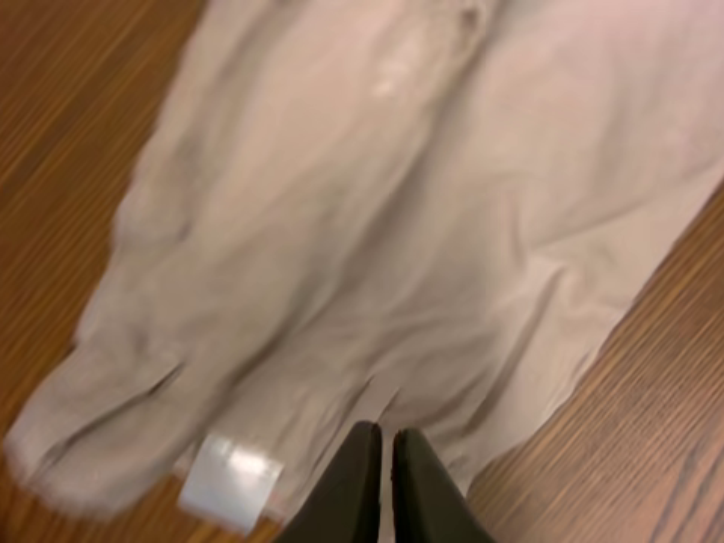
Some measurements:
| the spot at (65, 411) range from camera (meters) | 0.279 |
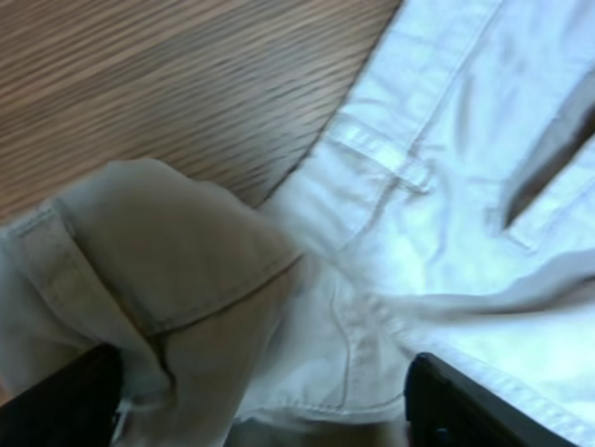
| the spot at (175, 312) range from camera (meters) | 0.111 |
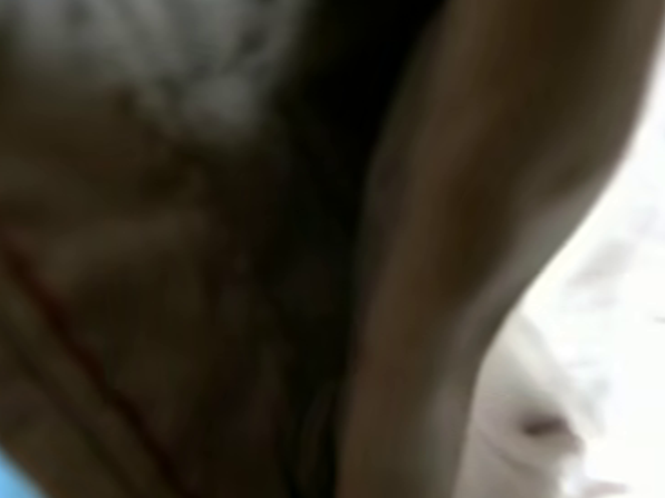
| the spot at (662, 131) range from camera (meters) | 0.269 |
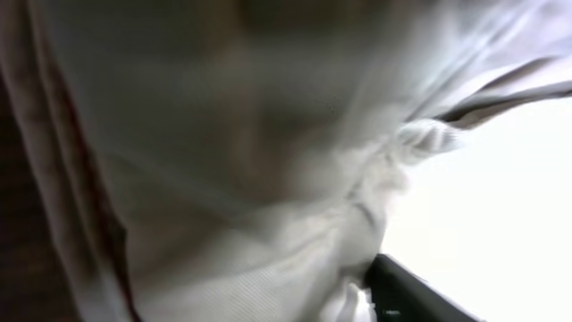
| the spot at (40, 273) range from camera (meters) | 0.081 |
